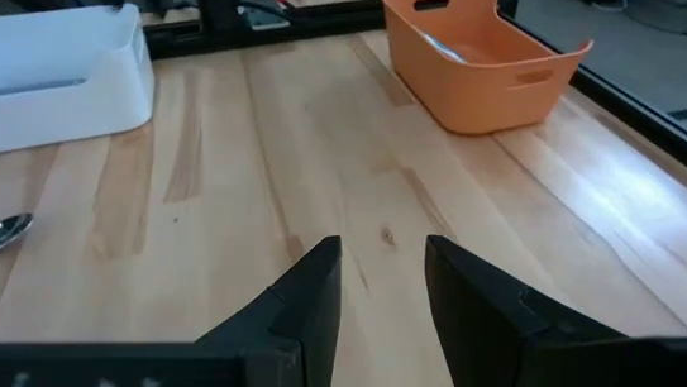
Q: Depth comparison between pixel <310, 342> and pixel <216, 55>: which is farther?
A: pixel <216, 55>
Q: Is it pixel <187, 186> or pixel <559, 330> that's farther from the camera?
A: pixel <187, 186>
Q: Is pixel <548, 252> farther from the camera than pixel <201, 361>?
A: yes
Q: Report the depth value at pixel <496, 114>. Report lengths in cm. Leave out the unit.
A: 36.6
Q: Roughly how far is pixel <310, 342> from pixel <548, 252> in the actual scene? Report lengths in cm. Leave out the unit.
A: 26.8
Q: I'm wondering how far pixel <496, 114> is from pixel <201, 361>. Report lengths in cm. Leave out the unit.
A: 37.3
